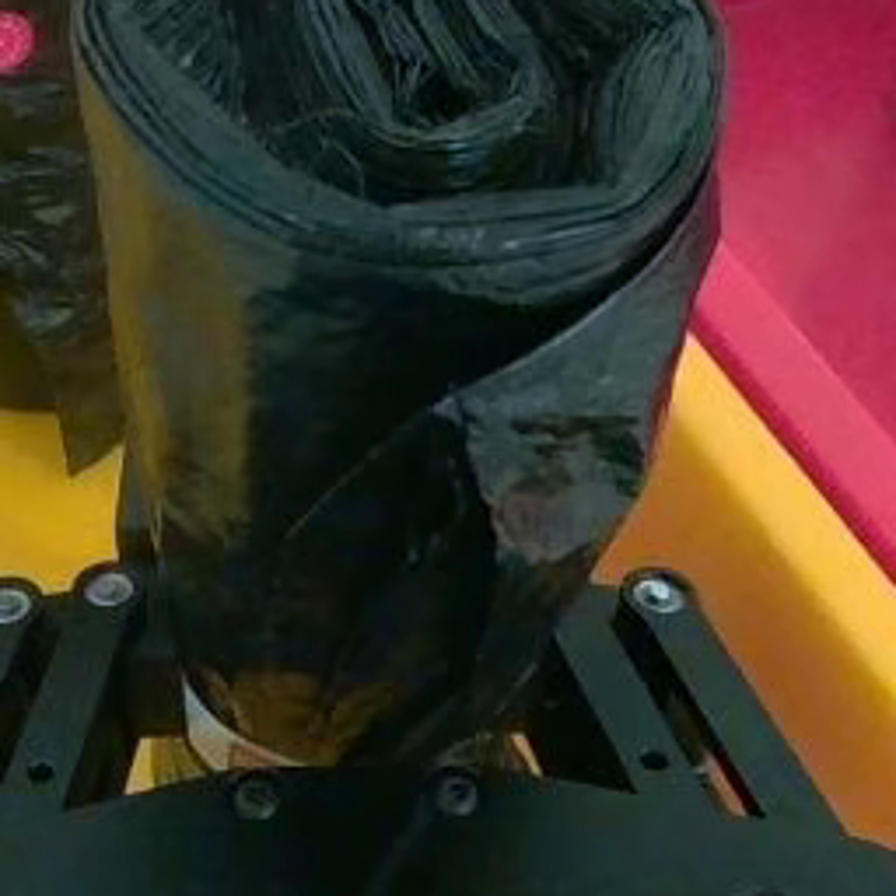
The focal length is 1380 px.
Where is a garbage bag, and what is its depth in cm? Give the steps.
Position in the image: (400, 85)
Edge pixels: (115, 299), (699, 278)
Span in pixels = sqrt((699 - 115)**2 + (299 - 278)**2) = 584 px
Physical span ~ 4.2 cm
Depth = focal length * physical span / span in pixels = 1380 * 4.2 / 584 = 9.9 cm
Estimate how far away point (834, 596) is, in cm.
15.5
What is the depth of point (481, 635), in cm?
11.3
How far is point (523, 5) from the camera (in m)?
0.105
